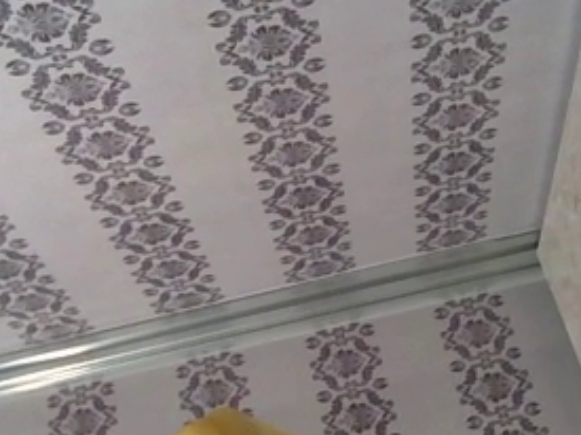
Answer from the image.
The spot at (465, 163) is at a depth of 72.8 centimetres.
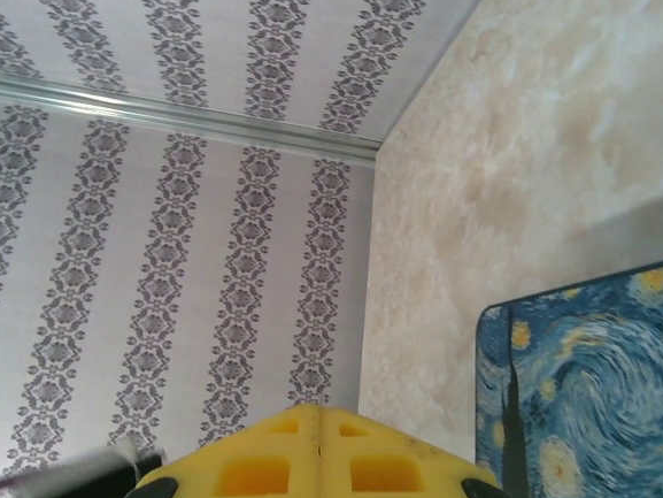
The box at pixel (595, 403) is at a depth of 15.3 centimetres.
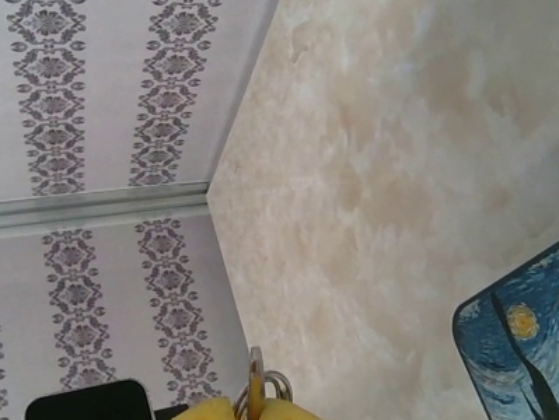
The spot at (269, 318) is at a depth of 63.6 centimetres.
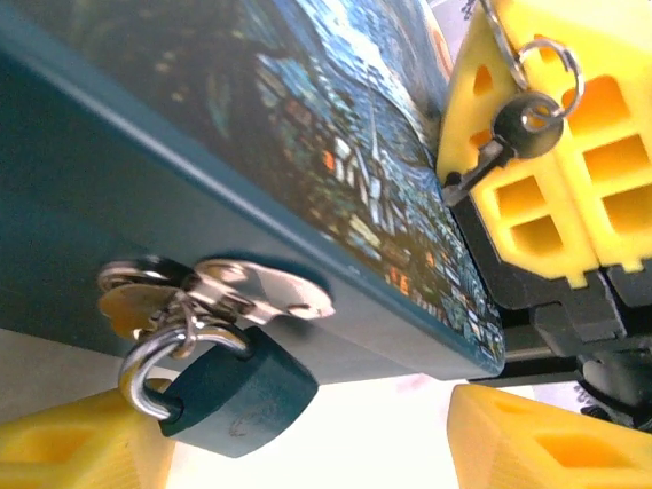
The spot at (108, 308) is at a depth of 7.0 centimetres.
